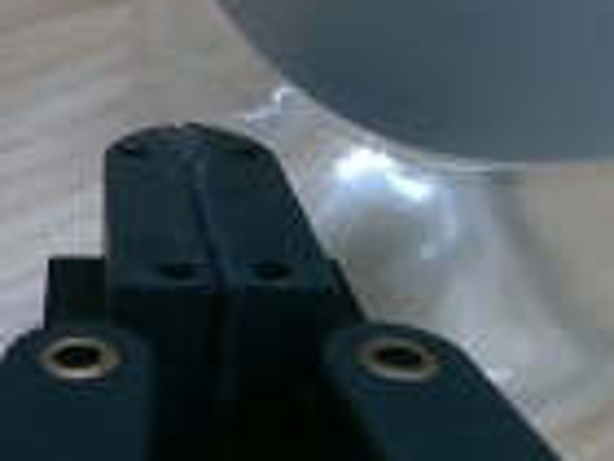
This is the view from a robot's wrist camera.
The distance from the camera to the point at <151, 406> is 0.069 m.
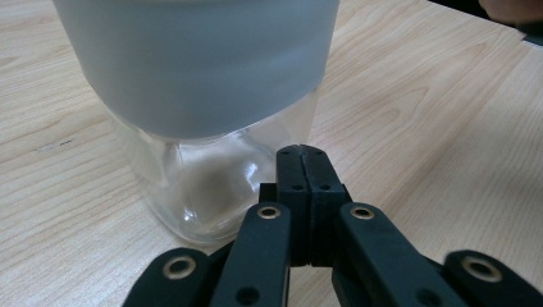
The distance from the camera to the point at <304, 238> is 0.086 m.
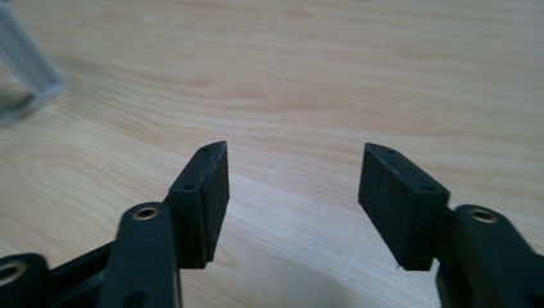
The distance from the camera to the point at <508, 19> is 0.300 m.
